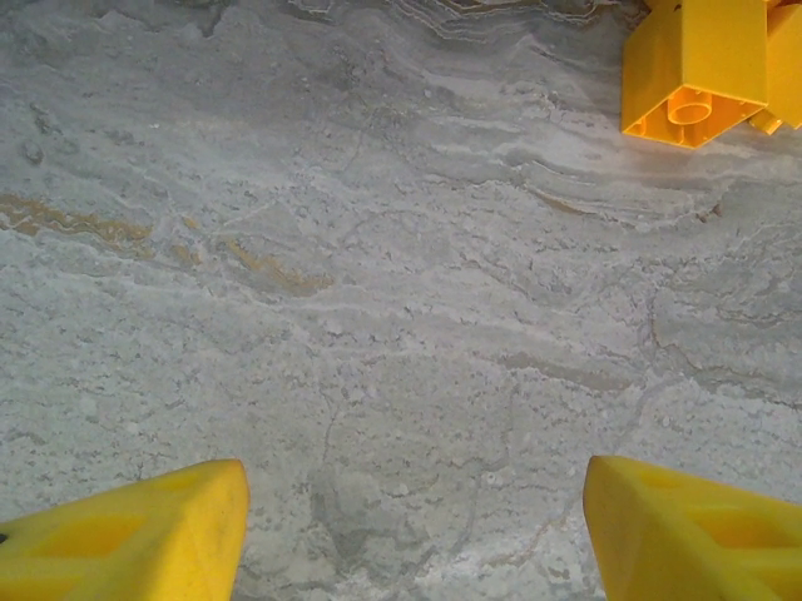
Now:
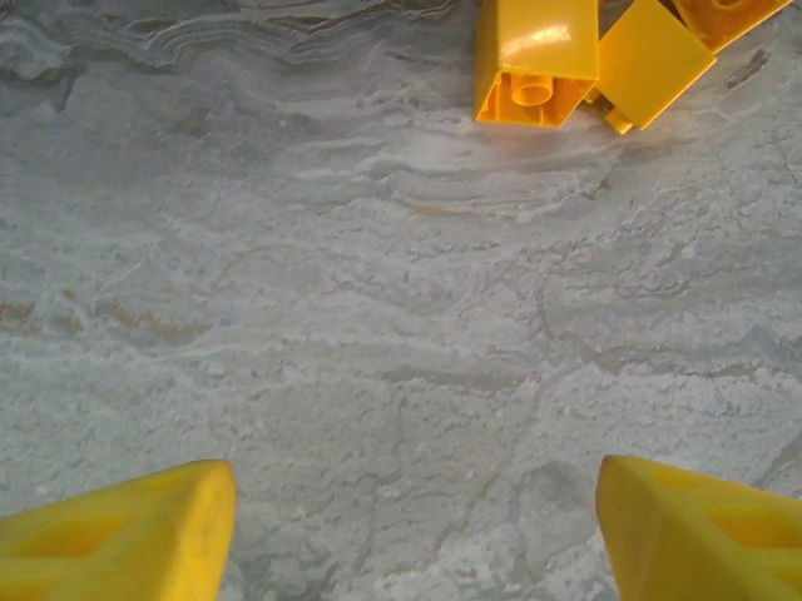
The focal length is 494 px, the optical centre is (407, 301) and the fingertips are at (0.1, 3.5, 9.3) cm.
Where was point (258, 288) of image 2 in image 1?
[386, 251]
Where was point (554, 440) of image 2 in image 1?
[652, 448]
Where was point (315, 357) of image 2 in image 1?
[435, 330]
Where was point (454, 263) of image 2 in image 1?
[576, 260]
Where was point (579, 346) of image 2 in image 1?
[682, 359]
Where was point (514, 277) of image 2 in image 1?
[629, 283]
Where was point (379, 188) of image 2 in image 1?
[513, 174]
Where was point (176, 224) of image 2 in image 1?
[310, 172]
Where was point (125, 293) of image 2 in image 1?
[249, 233]
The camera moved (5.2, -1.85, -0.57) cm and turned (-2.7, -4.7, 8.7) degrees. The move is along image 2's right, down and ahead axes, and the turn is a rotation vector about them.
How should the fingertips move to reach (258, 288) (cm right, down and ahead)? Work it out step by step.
Match in image 1: (386, 251)
Lens distortion: small
Corrected for the turn = (386, 251) rotated by (2.7, 4.7, -8.7) degrees = (417, 228)
Shift in x = 417 - 258 = 159 px
Pixels from centre = 417 - 407 = 10 px
Depth = (focal length × move right - pixels from centre × move ahead) / shift = (494 × 5.2 - 10 × (-0.57)) / 159 = (2568.8 - (-5.7)) / 159 = 2574.5 / 159 = 16.2 cm
Right of the camera = (x - centre x) × depth / focal length = (258 - 407) × 16.2 / 494 = -4.9 cm
Down from the camera = (y - centre y) × depth / focal length = (288 - 301) × 16.2 / 494 = -0.4 cm
From the fingertips = (right, down, depth) - fingertips = (-4.9, -0.4, 16.2) - (0.1, 3.5, 9.3) = (-5.0, -3.9, 6.9) cm
If I closed now, would that point be between the fingertips? no
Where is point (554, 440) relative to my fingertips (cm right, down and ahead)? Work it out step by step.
Match in image 1: (652, 448)
Lens distortion: small
Corrected for the turn = (652, 448) rotated by (2.7, 4.7, -8.7) degrees = (720, 386)
Shift in x = 720 - 554 = 166 px
Pixels from centre = 720 - 407 = 313 px
Depth = (focal length × move right - pixels from centre × move ahead) / shift = (494 × 5.2 - 313 × (-0.57)) / 166 = (2568.8 - (-178.41)) / 166 = 2747.21 / 166 = 16.5 cm
Right of the camera = (x - centre x) × depth / focal length = (554 - 407) × 16.5 / 494 = 4.9 cm
Down from the camera = (y - centre y) × depth / focal length = (440 - 301) × 16.5 / 494 = 4.6 cm
From the fingertips = (right, down, depth) - fingertips = (4.9, 4.6, 16.5) - (0.1, 3.5, 9.3) = (4.8, 1.1, 7.2) cm
If I closed now, would that point be between the fingertips? no
